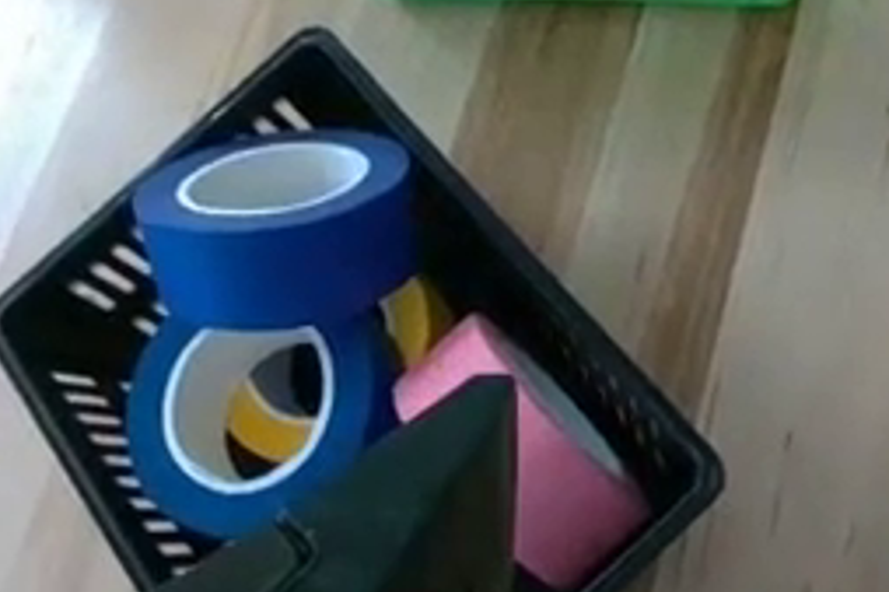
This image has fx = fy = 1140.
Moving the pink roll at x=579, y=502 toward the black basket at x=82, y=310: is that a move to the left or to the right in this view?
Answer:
left
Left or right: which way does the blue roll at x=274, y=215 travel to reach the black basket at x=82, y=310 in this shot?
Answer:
left
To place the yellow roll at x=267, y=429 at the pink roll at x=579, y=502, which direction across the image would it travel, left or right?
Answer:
right
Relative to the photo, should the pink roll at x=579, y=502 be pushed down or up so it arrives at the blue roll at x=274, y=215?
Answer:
up
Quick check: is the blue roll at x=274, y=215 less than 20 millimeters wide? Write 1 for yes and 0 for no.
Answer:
0
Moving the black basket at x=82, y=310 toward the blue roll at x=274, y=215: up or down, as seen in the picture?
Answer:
up
